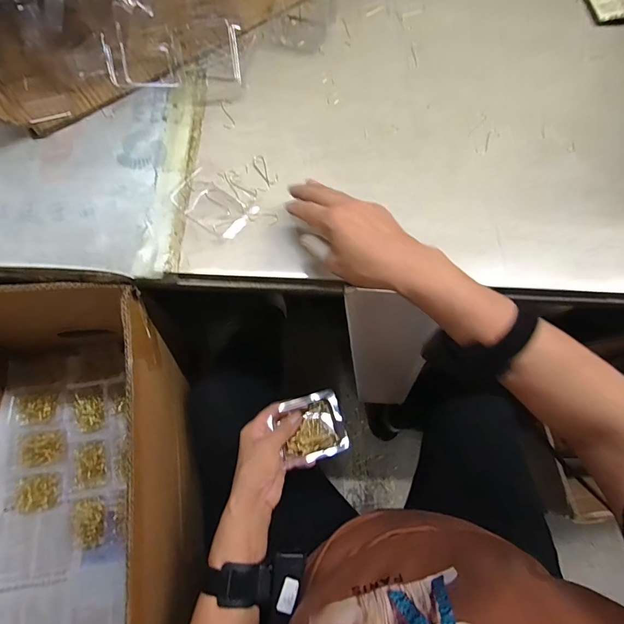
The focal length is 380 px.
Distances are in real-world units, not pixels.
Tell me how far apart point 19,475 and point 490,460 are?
0.741m

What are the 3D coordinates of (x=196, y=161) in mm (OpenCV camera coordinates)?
(-138, -179, 449)

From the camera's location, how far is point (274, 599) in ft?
1.228

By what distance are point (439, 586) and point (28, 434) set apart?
63.9 cm

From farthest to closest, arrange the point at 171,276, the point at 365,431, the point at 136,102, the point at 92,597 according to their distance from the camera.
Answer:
the point at 365,431
the point at 92,597
the point at 136,102
the point at 171,276

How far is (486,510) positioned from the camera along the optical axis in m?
0.579

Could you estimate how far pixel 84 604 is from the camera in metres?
0.540

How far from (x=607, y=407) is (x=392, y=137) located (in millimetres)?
362

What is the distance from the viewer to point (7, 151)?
0.440m

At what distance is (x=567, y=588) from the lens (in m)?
0.283

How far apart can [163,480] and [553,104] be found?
67.0cm

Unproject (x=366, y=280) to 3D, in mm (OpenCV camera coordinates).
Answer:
(47, -27, 322)

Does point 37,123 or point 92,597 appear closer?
point 37,123

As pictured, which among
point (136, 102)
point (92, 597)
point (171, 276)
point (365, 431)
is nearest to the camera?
point (171, 276)

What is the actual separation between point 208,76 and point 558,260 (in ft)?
1.574

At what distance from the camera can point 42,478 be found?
592 millimetres

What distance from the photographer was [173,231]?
1.382 feet

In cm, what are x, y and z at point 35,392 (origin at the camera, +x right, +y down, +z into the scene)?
(-45.5, 13.2, 61.9)

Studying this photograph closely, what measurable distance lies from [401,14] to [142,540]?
0.712 metres

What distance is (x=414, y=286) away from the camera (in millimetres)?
301

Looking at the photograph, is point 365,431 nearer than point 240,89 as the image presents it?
No

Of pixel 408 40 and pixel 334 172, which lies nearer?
pixel 334 172

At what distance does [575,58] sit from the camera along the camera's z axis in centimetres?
50.2
